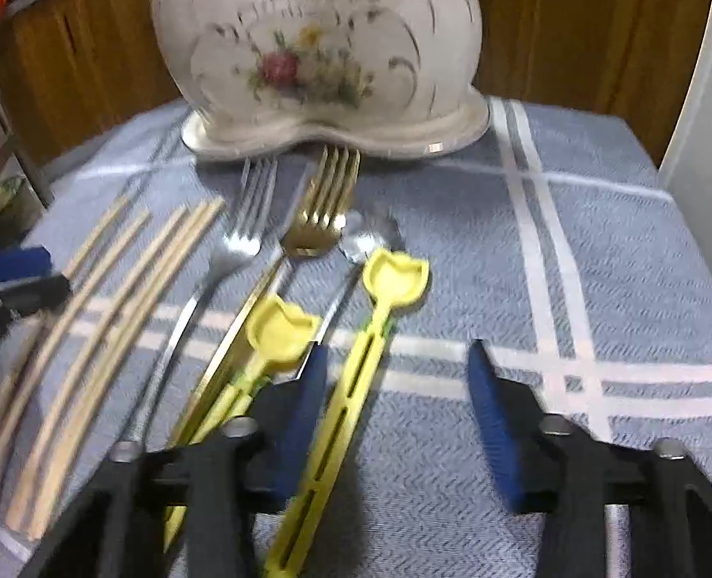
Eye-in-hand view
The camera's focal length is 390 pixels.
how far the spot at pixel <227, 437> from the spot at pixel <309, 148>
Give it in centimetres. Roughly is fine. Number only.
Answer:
19
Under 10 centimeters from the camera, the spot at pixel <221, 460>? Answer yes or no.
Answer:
yes
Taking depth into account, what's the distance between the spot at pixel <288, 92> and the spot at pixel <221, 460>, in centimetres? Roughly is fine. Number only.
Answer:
17
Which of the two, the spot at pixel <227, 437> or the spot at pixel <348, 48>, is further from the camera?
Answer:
spot at pixel <348, 48>
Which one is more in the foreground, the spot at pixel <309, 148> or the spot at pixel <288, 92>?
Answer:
spot at pixel <288, 92>
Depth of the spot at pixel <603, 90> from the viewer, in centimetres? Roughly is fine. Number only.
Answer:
33
